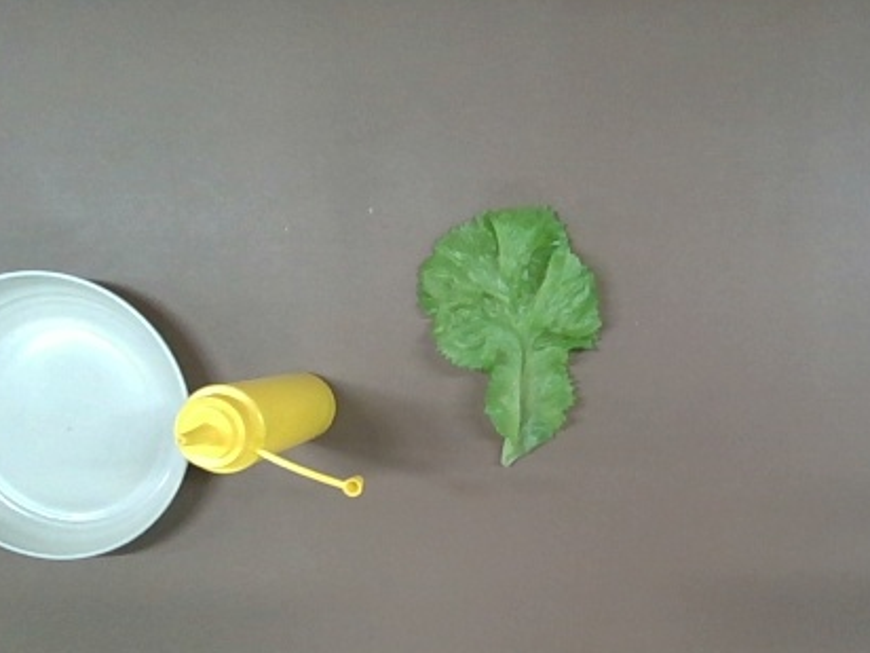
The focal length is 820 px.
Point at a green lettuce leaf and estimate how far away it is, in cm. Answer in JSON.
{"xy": [505, 290], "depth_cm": 54.6}
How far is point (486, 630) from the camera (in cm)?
59.6
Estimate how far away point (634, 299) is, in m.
0.559
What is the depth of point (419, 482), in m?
0.581
